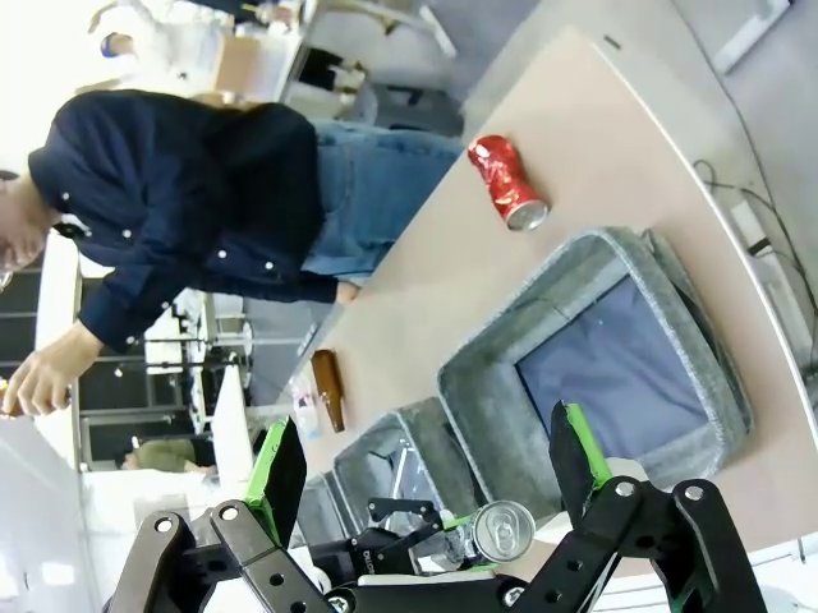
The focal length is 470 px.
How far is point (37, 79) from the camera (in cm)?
216.6
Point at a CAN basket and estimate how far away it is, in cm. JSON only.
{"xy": [575, 273], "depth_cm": 42.4}
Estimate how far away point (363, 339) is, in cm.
94.3
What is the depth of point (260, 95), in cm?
173.0
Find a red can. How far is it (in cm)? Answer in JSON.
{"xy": [509, 181], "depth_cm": 51.6}
